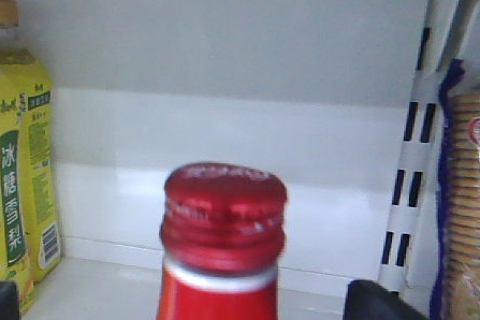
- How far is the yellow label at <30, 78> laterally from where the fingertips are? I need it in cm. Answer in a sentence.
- Seen from the wrist camera, the yellow label at <30, 78> is offset from the fingertips by 11.1 centimetres left.
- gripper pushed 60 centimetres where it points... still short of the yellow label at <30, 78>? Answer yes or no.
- No.
